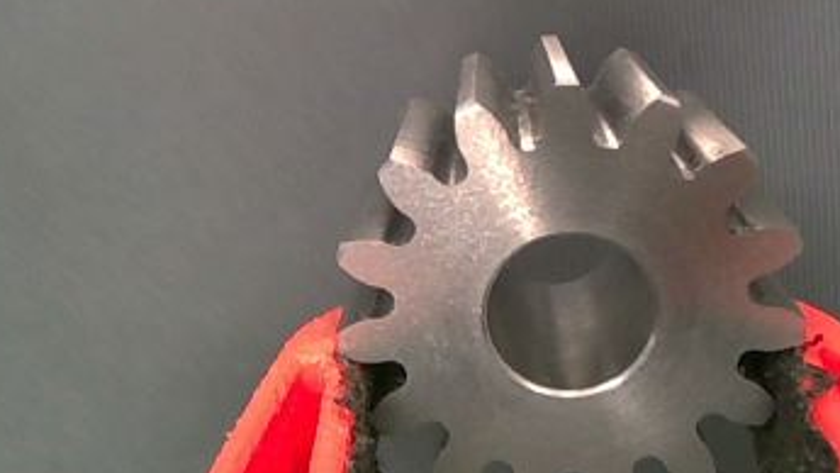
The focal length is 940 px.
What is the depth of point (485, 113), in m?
0.080
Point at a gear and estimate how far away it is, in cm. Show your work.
Location: (566, 225)
Edges: (491, 461), (669, 92)
Size in the image = sqrt((669 - 491)^2 + (461 - 92)^2) = 410 px
True size: about 3.8 cm
Depth = focal length * true size / size in the image = 940 * 3.8 / 410 = 8.7 cm
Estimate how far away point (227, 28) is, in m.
0.152
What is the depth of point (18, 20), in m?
0.153
